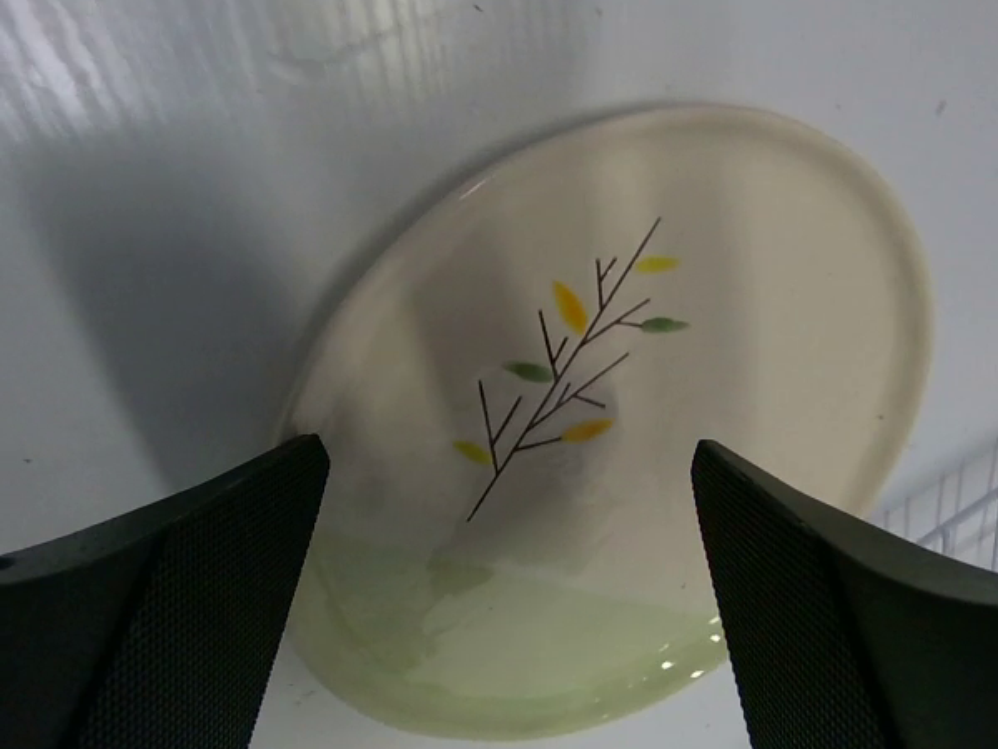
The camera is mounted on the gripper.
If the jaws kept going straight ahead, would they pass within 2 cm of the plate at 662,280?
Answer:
nope
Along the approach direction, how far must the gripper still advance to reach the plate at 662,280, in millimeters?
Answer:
roughly 43 mm
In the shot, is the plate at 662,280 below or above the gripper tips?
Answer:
above
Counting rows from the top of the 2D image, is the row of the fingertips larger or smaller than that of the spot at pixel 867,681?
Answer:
smaller
